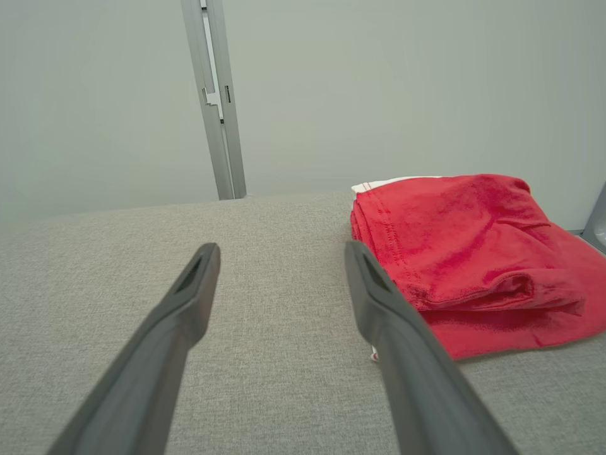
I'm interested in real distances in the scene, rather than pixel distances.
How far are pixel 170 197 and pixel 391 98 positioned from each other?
0.576 m

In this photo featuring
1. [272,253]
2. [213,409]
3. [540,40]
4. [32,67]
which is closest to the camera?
[213,409]

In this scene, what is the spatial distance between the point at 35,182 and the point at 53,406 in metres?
0.771

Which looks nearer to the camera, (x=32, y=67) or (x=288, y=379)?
(x=288, y=379)

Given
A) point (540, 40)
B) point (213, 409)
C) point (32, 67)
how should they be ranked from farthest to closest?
point (540, 40), point (32, 67), point (213, 409)

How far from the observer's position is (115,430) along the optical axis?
5.2cm

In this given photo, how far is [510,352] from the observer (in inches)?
9.32

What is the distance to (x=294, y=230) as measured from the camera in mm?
383

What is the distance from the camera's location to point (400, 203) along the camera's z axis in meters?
0.274

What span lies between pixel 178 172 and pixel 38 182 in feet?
1.207

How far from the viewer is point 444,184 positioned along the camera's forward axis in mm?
289

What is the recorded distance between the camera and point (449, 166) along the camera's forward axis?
0.800 m

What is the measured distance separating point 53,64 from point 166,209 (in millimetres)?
476

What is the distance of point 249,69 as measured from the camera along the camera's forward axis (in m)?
0.659

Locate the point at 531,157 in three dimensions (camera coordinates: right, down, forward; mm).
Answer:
(551, -170, 799)

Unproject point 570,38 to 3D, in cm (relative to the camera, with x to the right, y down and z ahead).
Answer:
(55.2, -39.1, 67.0)

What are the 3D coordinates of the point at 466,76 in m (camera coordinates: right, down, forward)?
(0.350, -0.324, 0.697)

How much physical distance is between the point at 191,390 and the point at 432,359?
0.191m

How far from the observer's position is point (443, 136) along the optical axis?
0.761 m

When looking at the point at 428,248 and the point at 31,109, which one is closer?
the point at 428,248

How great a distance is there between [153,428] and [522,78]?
0.896m

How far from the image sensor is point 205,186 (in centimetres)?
77.4

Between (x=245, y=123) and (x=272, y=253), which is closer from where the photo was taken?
(x=272, y=253)
